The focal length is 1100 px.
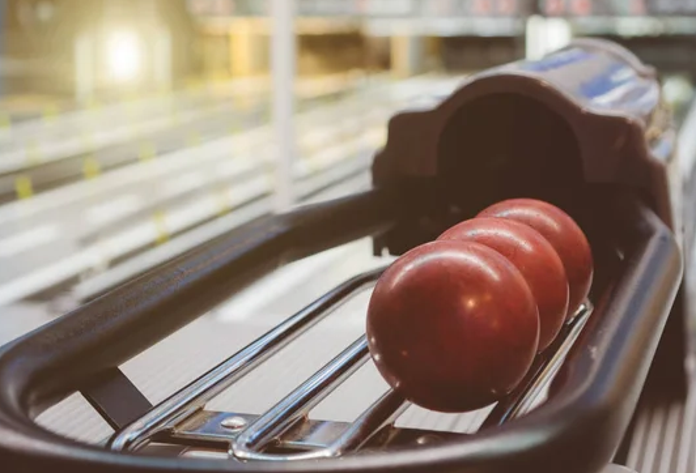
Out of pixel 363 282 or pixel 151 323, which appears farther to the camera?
pixel 363 282

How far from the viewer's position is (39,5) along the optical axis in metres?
12.2

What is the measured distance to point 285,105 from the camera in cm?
411

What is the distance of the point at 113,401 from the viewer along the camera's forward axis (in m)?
1.61

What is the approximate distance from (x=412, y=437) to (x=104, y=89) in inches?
437

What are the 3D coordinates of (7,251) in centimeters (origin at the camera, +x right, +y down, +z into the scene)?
(-161, 7, 518)

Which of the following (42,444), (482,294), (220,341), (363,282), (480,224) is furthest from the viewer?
(220,341)

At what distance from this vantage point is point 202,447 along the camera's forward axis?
1.59 meters

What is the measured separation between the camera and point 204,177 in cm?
742

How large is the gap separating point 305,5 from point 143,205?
2.63 m

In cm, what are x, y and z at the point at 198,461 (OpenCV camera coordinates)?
(-15, 23, 112)

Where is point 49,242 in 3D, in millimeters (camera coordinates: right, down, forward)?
(-1468, 29, 5388)

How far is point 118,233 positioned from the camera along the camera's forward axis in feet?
18.4

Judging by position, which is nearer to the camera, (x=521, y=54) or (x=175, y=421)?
(x=175, y=421)

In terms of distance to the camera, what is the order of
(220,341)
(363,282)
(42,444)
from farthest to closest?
(220,341) → (363,282) → (42,444)

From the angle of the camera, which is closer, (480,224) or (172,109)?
(480,224)

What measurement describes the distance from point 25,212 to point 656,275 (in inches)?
198

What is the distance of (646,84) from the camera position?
9.84 ft

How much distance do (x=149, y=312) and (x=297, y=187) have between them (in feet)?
18.0

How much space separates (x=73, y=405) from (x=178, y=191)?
4.21 m

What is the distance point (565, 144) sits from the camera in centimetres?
273

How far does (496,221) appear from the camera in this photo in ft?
6.25

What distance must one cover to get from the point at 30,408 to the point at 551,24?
331 inches
